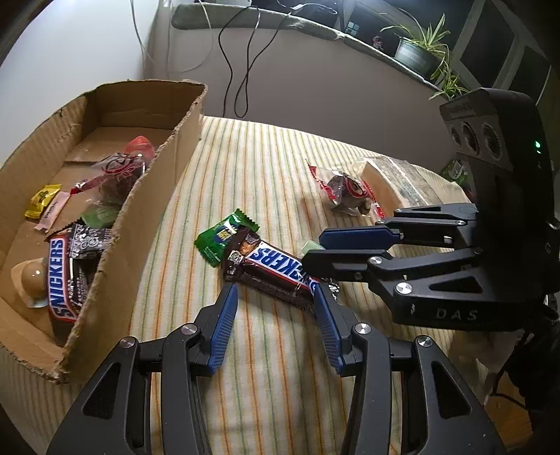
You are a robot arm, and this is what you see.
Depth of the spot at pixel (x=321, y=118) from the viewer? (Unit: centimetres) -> Looking through the camera, the spot at pixel (x=321, y=118) is about 56.1 cm away.
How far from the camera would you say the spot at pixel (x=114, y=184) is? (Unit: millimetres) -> The spot at pixel (x=114, y=184) has a depth from the camera of 118 mm.
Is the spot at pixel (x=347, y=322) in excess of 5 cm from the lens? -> Yes.
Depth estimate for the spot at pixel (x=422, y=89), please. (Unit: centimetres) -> The estimated depth of the spot at pixel (x=422, y=89) from the camera is 45.6 cm.
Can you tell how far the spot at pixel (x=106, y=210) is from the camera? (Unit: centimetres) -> Seen from the camera, the spot at pixel (x=106, y=210) lies at a depth of 12.2 cm.
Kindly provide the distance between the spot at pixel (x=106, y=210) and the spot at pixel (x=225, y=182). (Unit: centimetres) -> Between the spot at pixel (x=106, y=210) and the spot at pixel (x=225, y=182), the distance is 10.6 cm.
